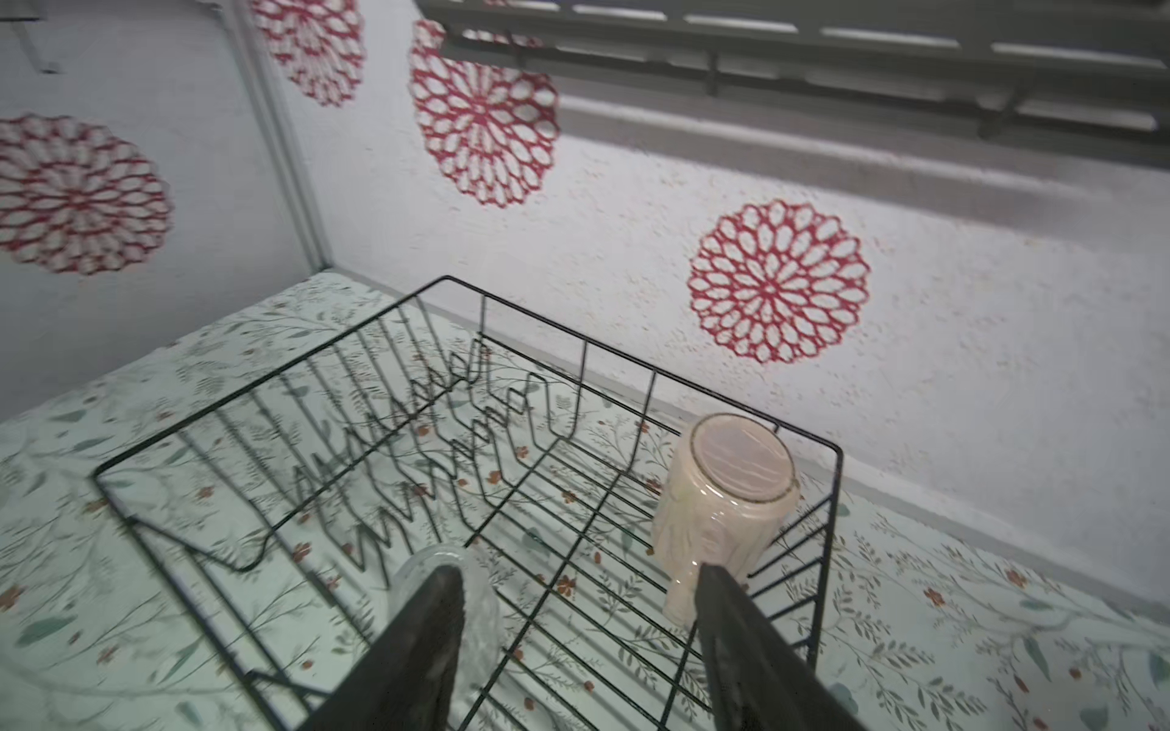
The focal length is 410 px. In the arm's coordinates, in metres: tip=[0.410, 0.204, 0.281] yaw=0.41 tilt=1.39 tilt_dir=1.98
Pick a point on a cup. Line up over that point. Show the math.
Cup: pixel (729, 498)
Spot straight below the gripper: below the picture
Error right in the picture ≈ 0.103 m
Error up in the picture ≈ 0.114 m
Picture right, in the arm's axes = (cos(yaw), sin(yaw)) = (cos(0.41), sin(0.41)) = (0.917, 0.399)
Picture up, in the arm's axes = (-sin(yaw), cos(yaw)) = (-0.399, 0.917)
Move = error right * picture right + error up * picture up = 0.103 * (0.917, 0.399) + 0.114 * (-0.399, 0.917) = (0.049, 0.146) m
Goal = tip + move = (0.410, 0.204) + (0.049, 0.146) = (0.459, 0.350) m
Distance to move = sqrt(0.049^2 + 0.146^2) = 0.154 m
Lined up already (within 0.02 m)? 0.154 >= 0.02, so no
